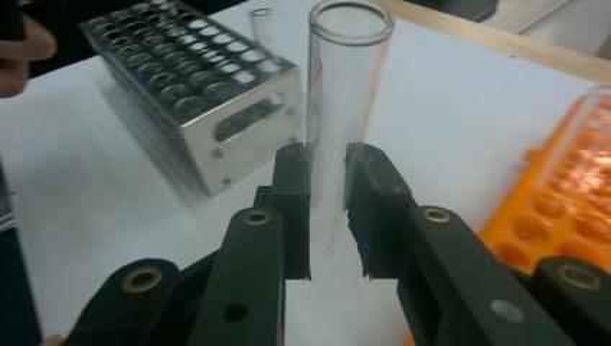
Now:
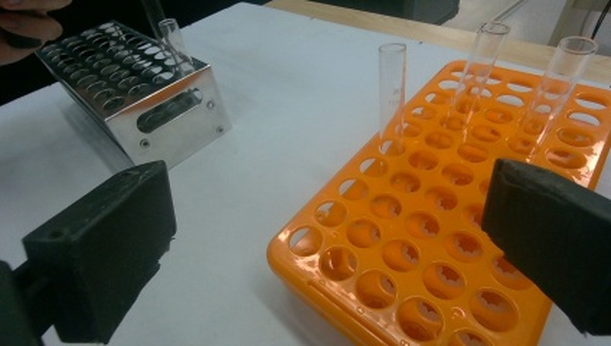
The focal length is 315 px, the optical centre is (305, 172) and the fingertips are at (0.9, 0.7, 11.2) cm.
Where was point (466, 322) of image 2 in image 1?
out of view
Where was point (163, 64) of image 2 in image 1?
[239, 58]
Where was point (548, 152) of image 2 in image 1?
out of view
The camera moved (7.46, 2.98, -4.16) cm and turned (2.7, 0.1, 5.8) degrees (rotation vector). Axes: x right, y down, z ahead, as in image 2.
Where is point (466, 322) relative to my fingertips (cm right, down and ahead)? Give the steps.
Same point in image 1: out of view, so can't triangulate
Estimated depth ≈ 13.3 cm
Right of the camera = (x - centre x) * depth / focal length = (466 - 305) * 13.3 / 315 = 6.8 cm
Down from the camera = (y - centre y) * depth / focal length = (322 - 172) * 13.3 / 315 = 6.3 cm
Offset = (right, down, depth) - fingertips = (6.8, 6.3, 13.3) - (0.9, 0.7, 11.2) = (5.9, 5.6, 2.1) cm
Would closing now pinch that exact spot? no
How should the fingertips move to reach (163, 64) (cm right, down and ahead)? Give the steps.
Same point in image 1: (239, 58)
Lens distortion: small
With the camera's turn undone = (239, 58) rotated by (-2.7, -0.1, -5.8) degrees = (229, 82)
Shift in x = 229 - 163 = 66 px
Pixels from centre = 229 - 305 = -76 px
Depth = (focal length * move right - pixels from centre * move ahead) / shift = (315 * 7.46 - (-76) * (-4.16)) / 66 = (2349.9 - 316.16) / 66 = 2033.74 / 66 = 30.8 cm
Right of the camera ≈ -14.0 cm
Down from the camera ≈ -10.7 cm
Offset = (right, down, depth) - fingertips = (-14.0, -10.7, 30.8) - (0.9, 0.7, 11.2) = (-14.9, -11.4, 19.6) cm
Would closing now pinch that exact spot? no
